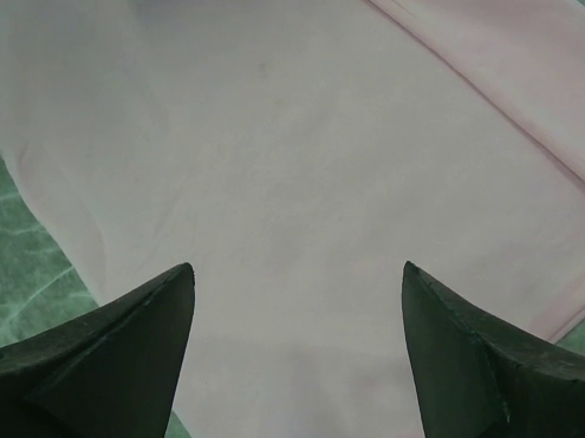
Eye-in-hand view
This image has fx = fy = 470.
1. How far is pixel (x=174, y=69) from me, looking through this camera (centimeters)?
34.4 cm
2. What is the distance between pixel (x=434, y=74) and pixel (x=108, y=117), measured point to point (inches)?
9.4 in
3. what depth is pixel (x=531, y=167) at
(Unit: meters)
0.286 m
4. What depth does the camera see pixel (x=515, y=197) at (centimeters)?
28.7 cm
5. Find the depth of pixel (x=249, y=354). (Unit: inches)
12.4 in
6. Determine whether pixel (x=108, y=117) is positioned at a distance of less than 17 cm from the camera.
No
